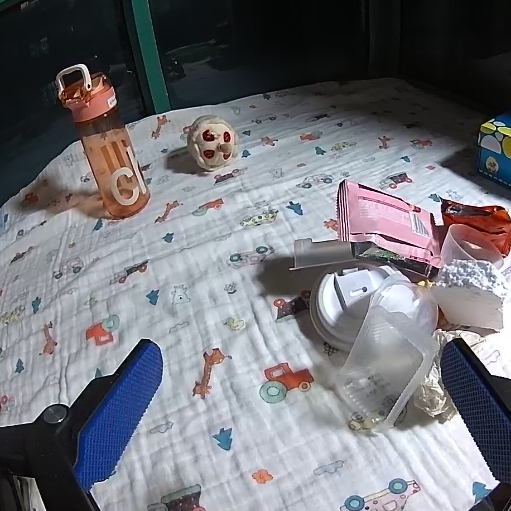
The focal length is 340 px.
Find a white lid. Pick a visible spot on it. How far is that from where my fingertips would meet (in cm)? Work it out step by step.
Where the fingertips would meet: pixel (297, 335), depth ~ 13.1 cm
White lid: pixel (341, 298), depth ~ 29.8 cm
Ahead = object depth - fingertip depth = 29.8 - 13.1 = 16.7 cm
Right of the fingertips ~ 3.8 cm
Down from the fingertips ~ 1.1 cm
Distance = sqrt(ahead**2 + right**2 + down**2) = sqrt(16.7**2 + 3.8**2 + 1.1**2) = 17.2 cm
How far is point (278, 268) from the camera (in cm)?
37.0
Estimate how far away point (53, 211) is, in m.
0.509
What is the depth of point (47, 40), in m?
0.431
